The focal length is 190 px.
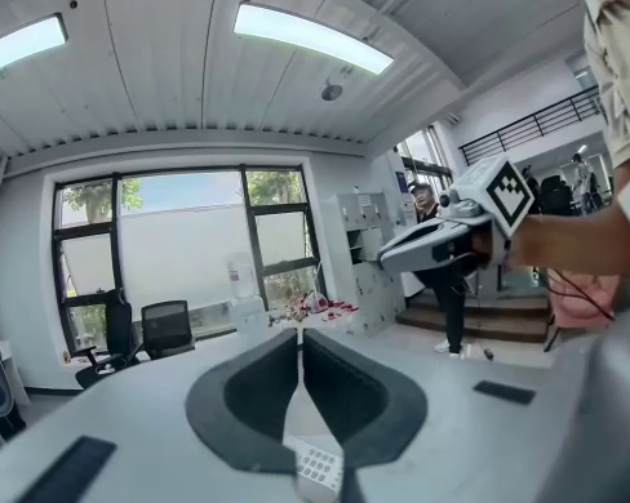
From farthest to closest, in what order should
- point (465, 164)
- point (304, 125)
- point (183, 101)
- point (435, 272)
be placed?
point (465, 164), point (304, 125), point (183, 101), point (435, 272)

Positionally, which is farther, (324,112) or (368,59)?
(324,112)

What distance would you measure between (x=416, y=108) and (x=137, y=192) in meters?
4.048

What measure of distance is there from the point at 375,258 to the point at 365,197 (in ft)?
2.811

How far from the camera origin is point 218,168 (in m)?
2.365

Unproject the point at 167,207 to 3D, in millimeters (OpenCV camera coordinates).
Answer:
(-1898, -545, 2043)

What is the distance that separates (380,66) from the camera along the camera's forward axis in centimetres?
115.5

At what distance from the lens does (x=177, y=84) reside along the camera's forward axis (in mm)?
1137

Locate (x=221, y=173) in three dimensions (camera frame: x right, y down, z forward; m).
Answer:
(-1.328, -1.103, 2.422)

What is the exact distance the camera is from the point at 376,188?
3417 mm

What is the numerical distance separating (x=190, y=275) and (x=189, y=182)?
125.4cm

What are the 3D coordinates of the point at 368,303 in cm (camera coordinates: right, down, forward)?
(69.3, 68.1, 246.8)

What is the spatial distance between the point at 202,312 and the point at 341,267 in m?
1.906

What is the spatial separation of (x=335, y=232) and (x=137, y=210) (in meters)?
2.616

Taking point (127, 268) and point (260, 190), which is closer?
point (127, 268)

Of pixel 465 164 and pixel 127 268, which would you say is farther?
pixel 465 164

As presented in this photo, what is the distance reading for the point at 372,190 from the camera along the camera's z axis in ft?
11.017

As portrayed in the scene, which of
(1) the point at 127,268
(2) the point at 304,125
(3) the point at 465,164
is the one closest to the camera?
(1) the point at 127,268

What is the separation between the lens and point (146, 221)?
190.1 centimetres

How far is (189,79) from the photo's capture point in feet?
3.727

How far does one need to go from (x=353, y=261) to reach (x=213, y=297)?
1.877 metres

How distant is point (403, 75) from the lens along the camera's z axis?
1633mm

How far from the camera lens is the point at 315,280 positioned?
2990 mm
